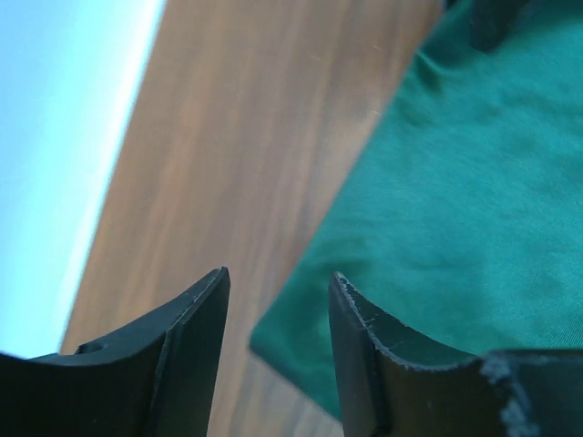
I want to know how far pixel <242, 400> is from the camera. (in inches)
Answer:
Around 8.1 inches.
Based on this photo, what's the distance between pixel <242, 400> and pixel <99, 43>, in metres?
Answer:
Around 0.256 metres.
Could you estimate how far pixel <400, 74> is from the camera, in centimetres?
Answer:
Around 19.3 centimetres.
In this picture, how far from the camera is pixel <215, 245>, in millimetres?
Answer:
Around 219 millimetres.
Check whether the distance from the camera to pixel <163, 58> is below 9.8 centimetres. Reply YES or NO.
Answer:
NO.
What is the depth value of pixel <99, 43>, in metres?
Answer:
Around 0.246 metres.
